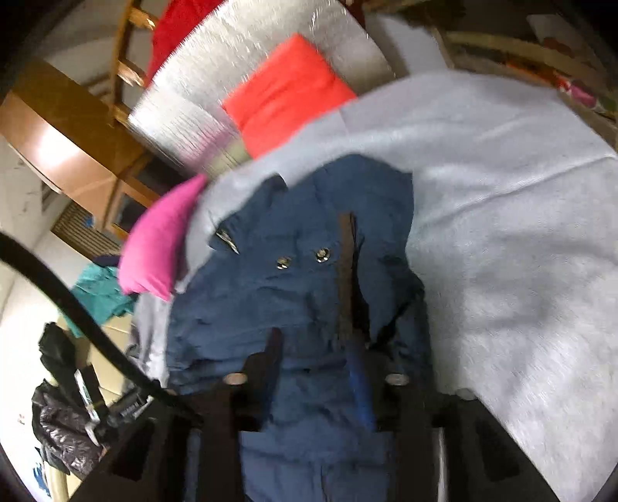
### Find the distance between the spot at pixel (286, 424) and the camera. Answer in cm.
16.8 centimetres

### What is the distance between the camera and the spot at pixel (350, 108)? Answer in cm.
45.8 centimetres

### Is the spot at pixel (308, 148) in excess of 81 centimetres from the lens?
Nope

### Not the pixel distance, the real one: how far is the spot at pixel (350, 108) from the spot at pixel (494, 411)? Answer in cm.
59.6 centimetres

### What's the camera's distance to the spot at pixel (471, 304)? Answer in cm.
14.4 centimetres

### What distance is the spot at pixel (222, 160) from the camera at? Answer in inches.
36.2 inches

